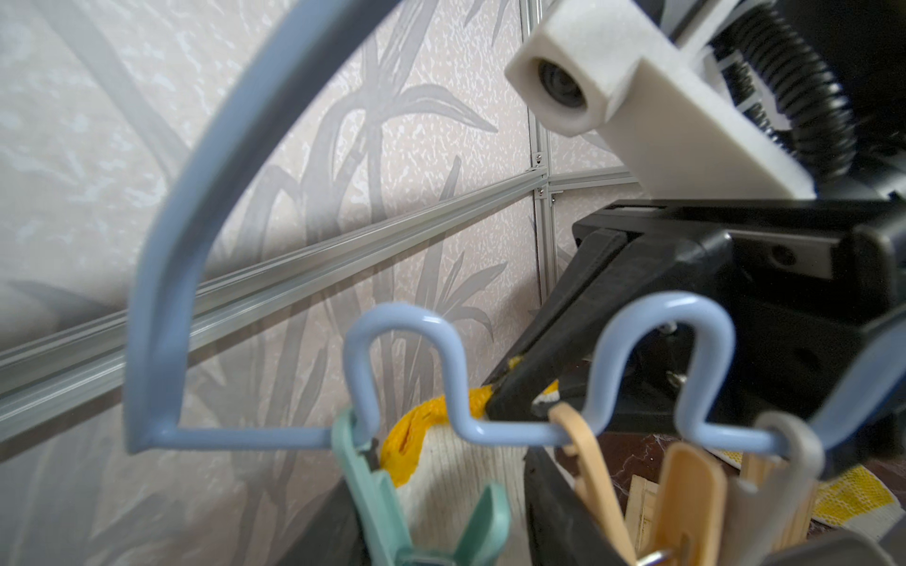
<question>From the camera's view, does putting your hand on the left side of the beige clip at (596, 494) and pushing move the beige clip at (596, 494) toward the green clip at (373, 490)?</question>
<answer>no</answer>
<question>If the green clip at (373, 490) were moved slightly rightward in the frame, would it get farther from the beige clip at (596, 494) in the image?</question>
<answer>no</answer>
